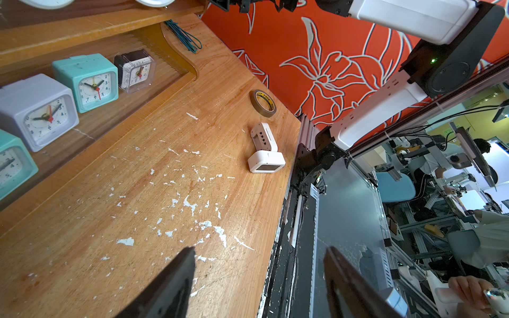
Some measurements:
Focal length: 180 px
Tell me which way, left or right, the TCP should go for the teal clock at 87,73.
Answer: left
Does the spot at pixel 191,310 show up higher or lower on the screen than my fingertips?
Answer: lower
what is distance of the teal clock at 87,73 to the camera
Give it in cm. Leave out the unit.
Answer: 22.9
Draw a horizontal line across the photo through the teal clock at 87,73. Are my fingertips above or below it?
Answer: below
